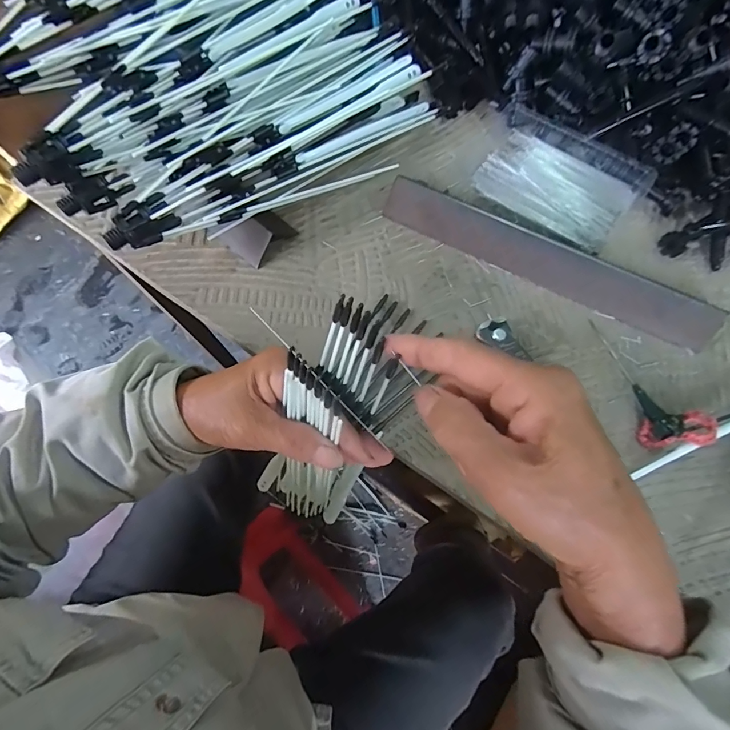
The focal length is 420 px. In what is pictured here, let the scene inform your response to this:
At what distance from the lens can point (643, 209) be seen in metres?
0.393

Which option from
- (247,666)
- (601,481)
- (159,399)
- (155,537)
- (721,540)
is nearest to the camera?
(601,481)

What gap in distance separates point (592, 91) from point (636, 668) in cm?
44.3

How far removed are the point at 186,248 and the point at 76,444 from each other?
0.188 m

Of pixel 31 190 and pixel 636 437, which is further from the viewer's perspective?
pixel 31 190

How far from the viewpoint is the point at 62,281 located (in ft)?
4.377

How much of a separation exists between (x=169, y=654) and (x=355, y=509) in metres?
0.824

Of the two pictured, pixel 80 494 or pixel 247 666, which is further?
pixel 247 666

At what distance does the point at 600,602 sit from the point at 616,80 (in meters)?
0.446

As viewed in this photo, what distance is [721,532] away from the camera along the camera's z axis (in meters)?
0.296

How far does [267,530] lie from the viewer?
907 millimetres

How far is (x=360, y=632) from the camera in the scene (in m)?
0.467

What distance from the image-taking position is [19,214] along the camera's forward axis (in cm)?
137.3

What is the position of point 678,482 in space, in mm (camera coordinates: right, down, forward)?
(227, 85, 307)

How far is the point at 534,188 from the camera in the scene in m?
0.389

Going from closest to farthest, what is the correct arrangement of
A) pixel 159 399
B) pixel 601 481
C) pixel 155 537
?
pixel 601 481, pixel 159 399, pixel 155 537

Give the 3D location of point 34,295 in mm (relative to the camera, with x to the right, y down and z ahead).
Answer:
(-1034, -217, 1327)

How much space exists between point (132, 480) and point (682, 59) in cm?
55.7

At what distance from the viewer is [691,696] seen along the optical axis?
0.145 metres

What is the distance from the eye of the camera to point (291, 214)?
1.257 feet

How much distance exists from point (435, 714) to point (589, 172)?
0.537m

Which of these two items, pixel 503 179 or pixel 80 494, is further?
pixel 503 179

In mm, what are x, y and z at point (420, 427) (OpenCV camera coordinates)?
(41, 47, 317)
